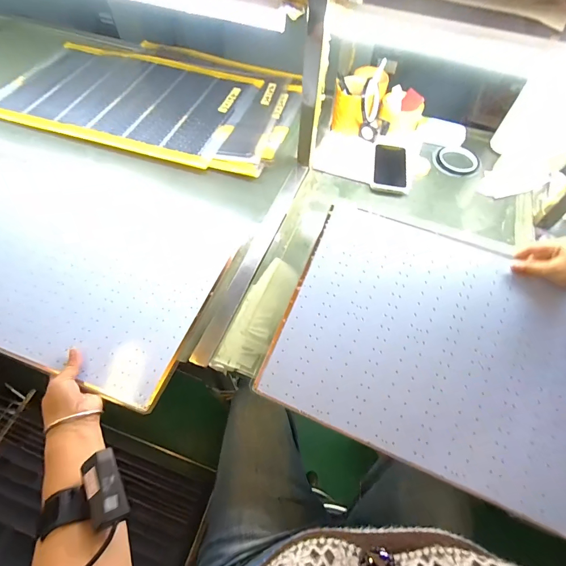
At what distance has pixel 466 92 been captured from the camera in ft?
4.169

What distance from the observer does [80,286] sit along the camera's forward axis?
54.7 centimetres

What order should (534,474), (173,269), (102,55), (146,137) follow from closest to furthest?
(534,474), (173,269), (146,137), (102,55)

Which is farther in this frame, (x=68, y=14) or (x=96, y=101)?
(x=68, y=14)

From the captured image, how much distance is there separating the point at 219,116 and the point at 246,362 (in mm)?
610

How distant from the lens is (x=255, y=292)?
1.858 ft

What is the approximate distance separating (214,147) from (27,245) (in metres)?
0.416

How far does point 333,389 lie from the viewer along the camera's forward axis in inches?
18.85

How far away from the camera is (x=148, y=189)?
0.682 m

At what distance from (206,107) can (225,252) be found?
1.459 feet

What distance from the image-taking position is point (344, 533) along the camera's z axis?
10.88 inches

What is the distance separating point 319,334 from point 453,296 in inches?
8.53

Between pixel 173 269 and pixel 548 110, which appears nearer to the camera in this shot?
pixel 173 269

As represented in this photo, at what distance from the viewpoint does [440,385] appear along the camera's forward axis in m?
0.471

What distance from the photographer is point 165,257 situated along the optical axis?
1.933 ft

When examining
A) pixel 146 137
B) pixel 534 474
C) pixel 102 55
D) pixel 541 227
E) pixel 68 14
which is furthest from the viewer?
pixel 68 14

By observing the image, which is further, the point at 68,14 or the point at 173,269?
the point at 68,14

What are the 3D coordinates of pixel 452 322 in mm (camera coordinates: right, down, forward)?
(256, 60, 498)

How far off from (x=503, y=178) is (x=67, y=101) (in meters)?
1.080

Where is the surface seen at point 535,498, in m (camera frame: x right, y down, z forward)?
(0.320, 0.273, 0.417)

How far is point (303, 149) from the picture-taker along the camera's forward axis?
687 mm

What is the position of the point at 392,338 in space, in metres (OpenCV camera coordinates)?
(0.165, 0.084, 0.495)

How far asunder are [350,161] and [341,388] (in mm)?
504
